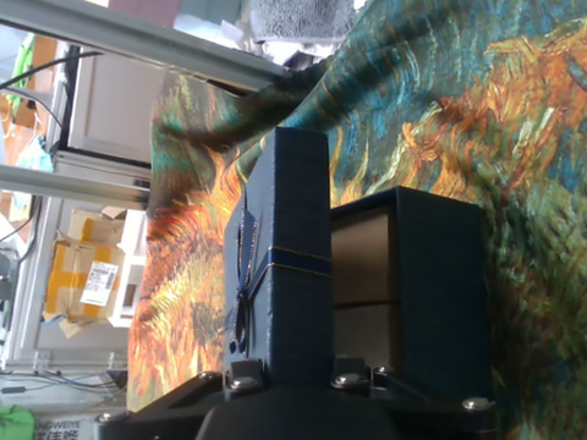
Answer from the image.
Could you figure out which of the surface at <162, 219> and the surface at <460, 336> is farther away?
A. the surface at <162, 219>
B. the surface at <460, 336>
-> A.
Kindly provide the distance between the surface at <416, 363> and the surface at <7, 408>.
A. 82.2 inches
B. 58.1 inches
C. 116.3 inches
D. 164.5 inches
-> C.
Compute the depth of the surface at <209, 363> in camera coordinates.
A. 36.4 inches
B. 25.3 inches
-> B.
